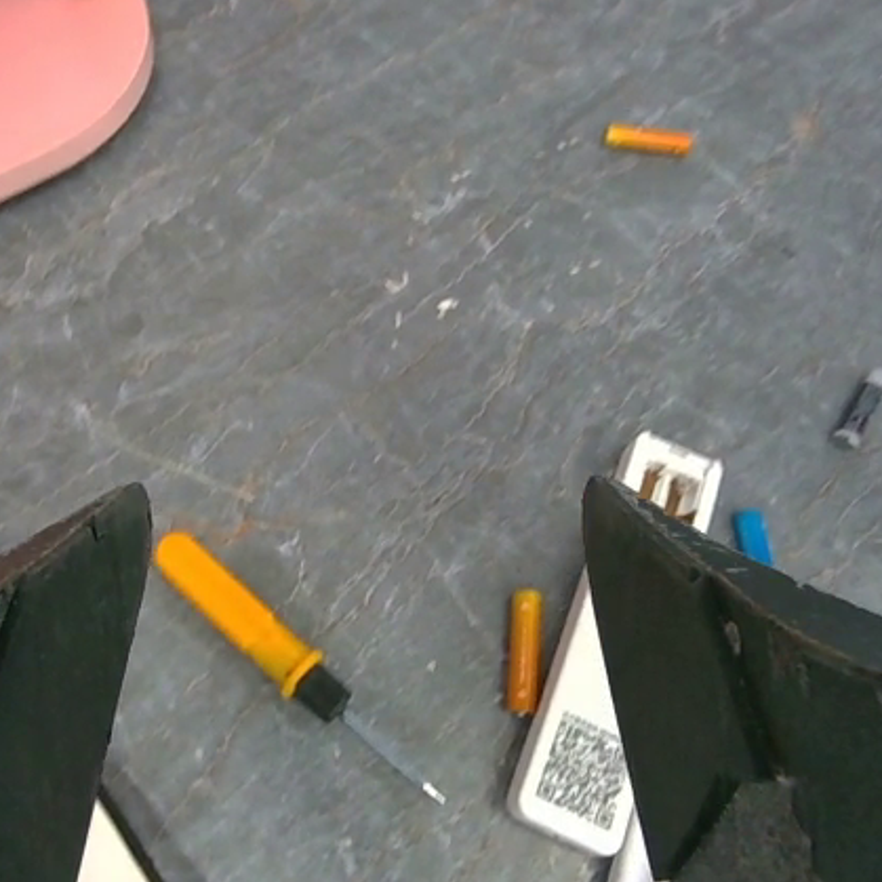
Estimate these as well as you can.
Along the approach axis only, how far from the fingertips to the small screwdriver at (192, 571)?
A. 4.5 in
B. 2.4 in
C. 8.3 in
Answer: B. 2.4 in
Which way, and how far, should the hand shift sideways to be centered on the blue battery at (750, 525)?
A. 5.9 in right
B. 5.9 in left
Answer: A. 5.9 in right
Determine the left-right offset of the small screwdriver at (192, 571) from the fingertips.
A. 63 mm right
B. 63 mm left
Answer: B. 63 mm left
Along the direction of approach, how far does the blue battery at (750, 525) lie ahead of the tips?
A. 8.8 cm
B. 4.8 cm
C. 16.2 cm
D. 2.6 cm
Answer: A. 8.8 cm
